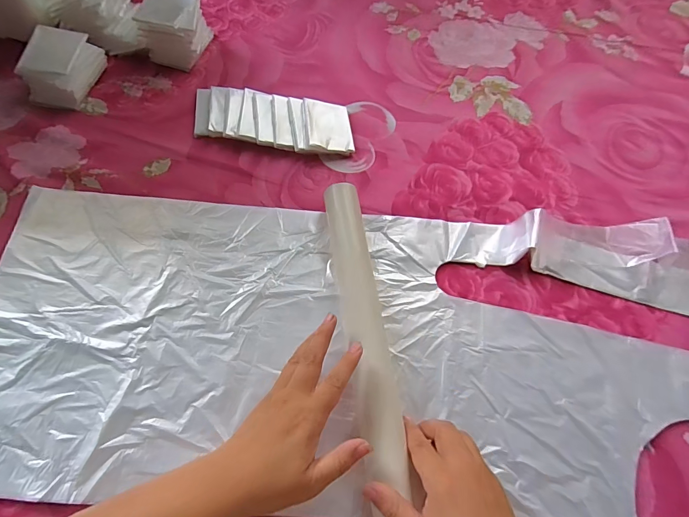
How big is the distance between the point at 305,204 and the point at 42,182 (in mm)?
313

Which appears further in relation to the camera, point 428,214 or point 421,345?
point 428,214

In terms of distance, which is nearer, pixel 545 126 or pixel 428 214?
pixel 428 214

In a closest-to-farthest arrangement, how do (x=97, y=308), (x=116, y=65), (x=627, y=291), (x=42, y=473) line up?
(x=42, y=473) < (x=97, y=308) < (x=627, y=291) < (x=116, y=65)

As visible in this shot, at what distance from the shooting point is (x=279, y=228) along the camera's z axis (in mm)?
425

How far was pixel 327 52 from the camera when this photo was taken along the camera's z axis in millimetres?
556

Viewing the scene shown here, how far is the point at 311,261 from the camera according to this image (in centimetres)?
41.1

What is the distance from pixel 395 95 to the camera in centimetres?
52.8

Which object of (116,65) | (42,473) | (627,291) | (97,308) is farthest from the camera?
(116,65)

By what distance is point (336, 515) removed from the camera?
30.5 cm

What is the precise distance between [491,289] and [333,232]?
0.189 m

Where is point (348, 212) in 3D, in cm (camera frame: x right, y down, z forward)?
(0.4, -5.1, 40.4)

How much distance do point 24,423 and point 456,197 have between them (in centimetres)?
50.5

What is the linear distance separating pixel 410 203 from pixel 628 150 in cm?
33.1

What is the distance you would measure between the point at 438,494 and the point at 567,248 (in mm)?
317

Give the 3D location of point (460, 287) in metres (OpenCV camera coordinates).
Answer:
(0.130, 0.032, 0.415)

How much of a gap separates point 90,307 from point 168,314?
0.081m

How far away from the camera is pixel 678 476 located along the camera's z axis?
354 mm

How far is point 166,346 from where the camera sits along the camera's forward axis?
14.07 inches

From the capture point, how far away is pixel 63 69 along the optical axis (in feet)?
1.461

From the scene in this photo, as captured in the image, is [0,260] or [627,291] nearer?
[0,260]

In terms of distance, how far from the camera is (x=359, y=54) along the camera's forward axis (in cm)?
56.0

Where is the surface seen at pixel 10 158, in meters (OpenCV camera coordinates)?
(-0.406, -0.121, 0.423)
